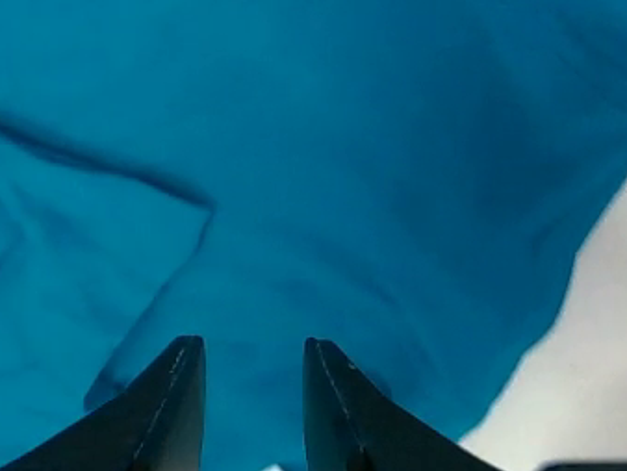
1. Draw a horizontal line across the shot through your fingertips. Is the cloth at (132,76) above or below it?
above
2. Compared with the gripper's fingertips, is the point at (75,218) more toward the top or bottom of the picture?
top
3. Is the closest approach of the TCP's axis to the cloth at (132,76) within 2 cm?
no
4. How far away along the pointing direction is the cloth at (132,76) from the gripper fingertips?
around 9.1 cm
